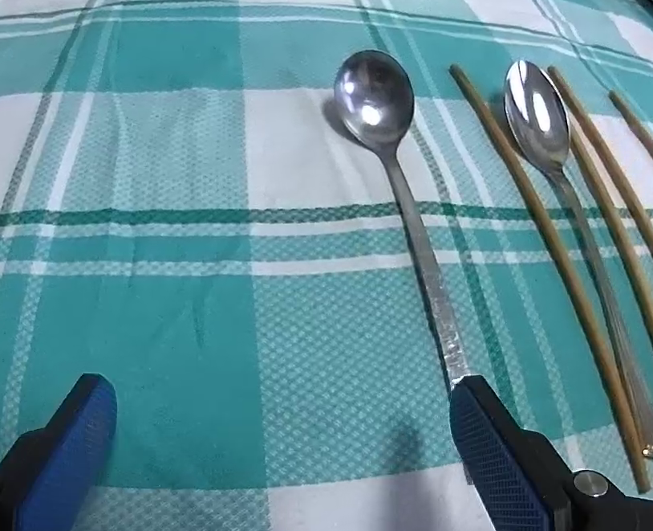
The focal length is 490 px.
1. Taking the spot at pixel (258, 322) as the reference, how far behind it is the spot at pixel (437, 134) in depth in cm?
6.9
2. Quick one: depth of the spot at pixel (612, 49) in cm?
33.4
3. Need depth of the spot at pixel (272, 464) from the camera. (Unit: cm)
12.7
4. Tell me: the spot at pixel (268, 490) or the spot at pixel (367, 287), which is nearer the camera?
spot at pixel (268, 490)
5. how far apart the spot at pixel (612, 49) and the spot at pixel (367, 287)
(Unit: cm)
33.8
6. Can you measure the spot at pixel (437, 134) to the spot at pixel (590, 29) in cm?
26.1
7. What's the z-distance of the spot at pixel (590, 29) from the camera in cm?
34.8
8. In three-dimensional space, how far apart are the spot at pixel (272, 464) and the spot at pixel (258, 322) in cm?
4.5
